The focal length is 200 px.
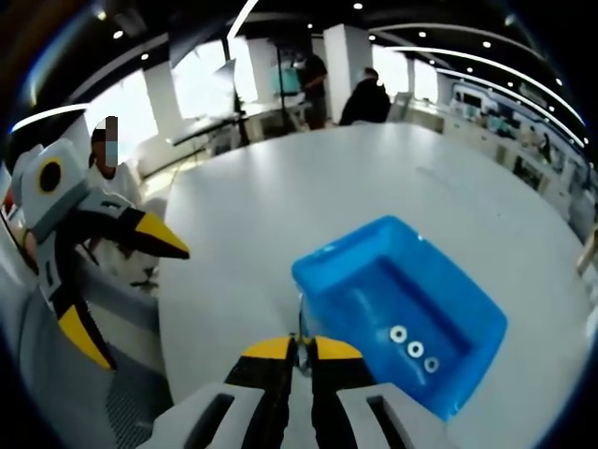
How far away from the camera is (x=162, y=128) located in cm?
263.9

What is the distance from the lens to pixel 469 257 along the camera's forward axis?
20.3 centimetres

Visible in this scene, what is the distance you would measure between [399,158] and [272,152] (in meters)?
0.37

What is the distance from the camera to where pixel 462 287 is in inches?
5.17

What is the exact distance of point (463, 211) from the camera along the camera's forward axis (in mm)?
276

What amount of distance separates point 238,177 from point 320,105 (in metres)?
2.23

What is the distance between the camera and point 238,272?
0.23 metres

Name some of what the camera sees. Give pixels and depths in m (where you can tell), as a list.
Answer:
- tweezers [301,323]
- blue container [402,319]: 0.163 m

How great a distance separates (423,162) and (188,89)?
4.08 meters

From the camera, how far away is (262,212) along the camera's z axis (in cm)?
31.6

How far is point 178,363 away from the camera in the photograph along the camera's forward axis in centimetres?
14.6

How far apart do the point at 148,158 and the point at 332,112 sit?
12.801ft

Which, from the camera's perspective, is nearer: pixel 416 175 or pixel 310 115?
pixel 416 175

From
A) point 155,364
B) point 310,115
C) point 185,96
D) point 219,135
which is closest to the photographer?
point 155,364

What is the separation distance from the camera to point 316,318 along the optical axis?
0.579 feet

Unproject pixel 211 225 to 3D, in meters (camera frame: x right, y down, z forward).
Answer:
(-0.150, -0.025, 0.307)

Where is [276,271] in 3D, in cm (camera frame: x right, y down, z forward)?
(-2.9, 3.6, 22.7)

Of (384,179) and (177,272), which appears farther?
(384,179)
